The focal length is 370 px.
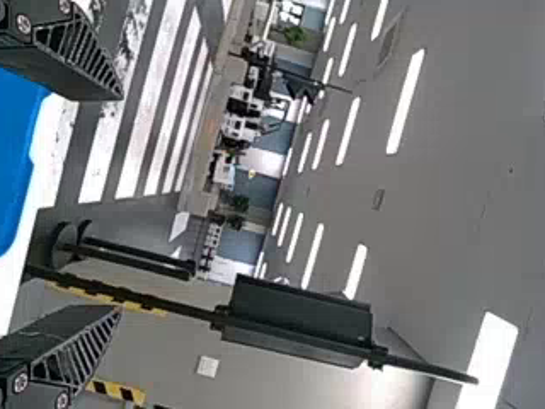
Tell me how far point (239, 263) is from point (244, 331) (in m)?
10.712

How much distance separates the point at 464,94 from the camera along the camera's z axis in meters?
3.130

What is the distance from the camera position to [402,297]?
3260 mm

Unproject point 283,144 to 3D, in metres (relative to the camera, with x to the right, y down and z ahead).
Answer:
(0.352, -2.020, 12.326)

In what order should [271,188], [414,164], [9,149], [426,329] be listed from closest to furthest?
[9,149] → [426,329] → [414,164] → [271,188]

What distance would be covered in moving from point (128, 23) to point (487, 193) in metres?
2.721

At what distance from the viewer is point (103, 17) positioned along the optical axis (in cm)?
213.4

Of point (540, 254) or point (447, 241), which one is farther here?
point (447, 241)

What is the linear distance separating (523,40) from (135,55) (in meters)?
2.779

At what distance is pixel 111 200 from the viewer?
3.081 meters

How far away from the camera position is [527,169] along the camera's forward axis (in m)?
2.245

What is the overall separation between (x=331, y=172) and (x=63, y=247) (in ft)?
17.270

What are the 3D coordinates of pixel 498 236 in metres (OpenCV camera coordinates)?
(1.397, 0.196, 2.338)

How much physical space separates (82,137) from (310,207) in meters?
6.038

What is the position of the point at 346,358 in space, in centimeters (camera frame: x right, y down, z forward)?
(35.5, 74.5, 179.3)

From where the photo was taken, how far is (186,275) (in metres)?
2.445

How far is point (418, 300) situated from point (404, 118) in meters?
2.161

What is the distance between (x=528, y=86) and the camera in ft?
7.935

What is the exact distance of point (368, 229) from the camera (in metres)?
4.437

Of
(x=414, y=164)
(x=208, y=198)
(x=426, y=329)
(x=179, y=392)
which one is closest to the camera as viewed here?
(x=179, y=392)

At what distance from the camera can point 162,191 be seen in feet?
15.833

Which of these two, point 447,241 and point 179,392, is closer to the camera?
point 179,392

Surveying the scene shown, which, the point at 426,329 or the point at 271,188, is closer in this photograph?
the point at 426,329
